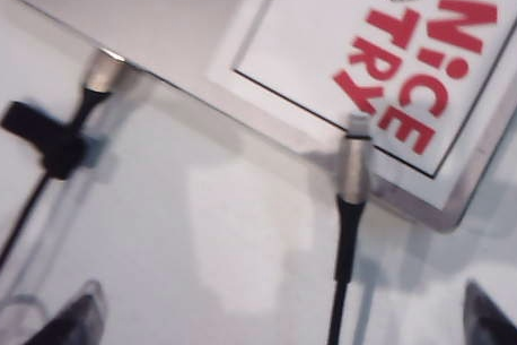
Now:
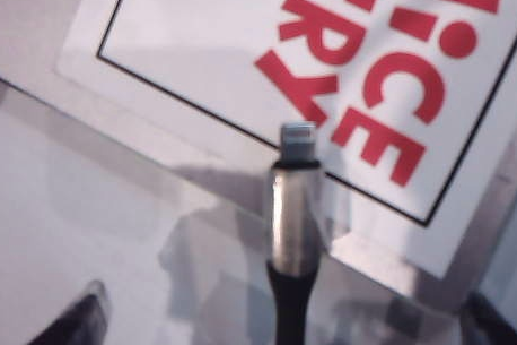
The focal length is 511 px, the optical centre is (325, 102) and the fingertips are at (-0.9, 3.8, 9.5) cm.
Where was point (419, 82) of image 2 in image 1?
[433, 92]
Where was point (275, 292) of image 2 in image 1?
[340, 213]
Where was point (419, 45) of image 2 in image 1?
[434, 70]
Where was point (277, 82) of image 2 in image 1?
[345, 89]
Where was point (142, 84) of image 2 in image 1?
[259, 87]
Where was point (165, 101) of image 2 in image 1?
[273, 97]
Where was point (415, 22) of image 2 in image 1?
[432, 56]
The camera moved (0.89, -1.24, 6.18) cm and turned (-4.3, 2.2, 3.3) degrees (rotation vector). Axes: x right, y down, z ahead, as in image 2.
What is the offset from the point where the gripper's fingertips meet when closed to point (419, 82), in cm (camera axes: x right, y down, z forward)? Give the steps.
In image 1: (433, 92)
Lens distortion: small
With the camera's turn undone = (433, 92) rotated by (4.3, -2.2, -3.3) degrees = (411, 48)
Disparity in y = 48 - 82 = -34 px
Pixels from centre = 48 - 102 = -54 px
Depth = (focal length × move down - pixels from centre × move ahead) / disparity = (511 × (-1.24) - (-54) × 6.18) / (-34) = (-633.64 - (-333.72)) / (-34) = -299.92 / (-34) = 8.8 cm
Right of the camera = (x - centre x) × depth / focal length = (419 - 325) × 8.8 / 511 = 1.6 cm
Down from the camera = (y - centre y) × depth / focal length = (82 - 102) × 8.8 / 511 = -0.3 cm
From the fingertips = (right, down, depth) - fingertips = (1.6, -0.3, 8.8) - (-0.9, 3.8, 9.5) = (2.5, -4.1, -0.7) cm
Between the fingers? no
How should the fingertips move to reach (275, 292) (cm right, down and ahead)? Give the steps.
In image 1: (340, 213)
Lens distortion: small
With the camera's turn undone = (340, 213) rotated by (4.3, -2.2, -3.3) degrees = (325, 173)
Disparity in y = 173 - 292 = -119 px
Pixels from centre = 173 - 102 = 71 px
Depth = (focal length × move down - pixels from centre × move ahead) / disparity = (511 × (-1.24) - 71 × 6.18) / (-119) = (-633.64 - 438.78) / (-119) = -1072.42 / (-119) = 9.0 cm
Right of the camera = (x - centre x) × depth / focal length = (275 - 325) × 9.0 / 511 = -0.9 cm
Down from the camera = (y - centre y) × depth / focal length = (292 - 102) × 9.0 / 511 = 3.3 cm
From the fingertips = (right, down, depth) - fingertips = (-0.9, 3.3, 9.0) - (-0.9, 3.8, 9.5) = (0.0, -0.5, -0.5) cm
Between the fingers? yes
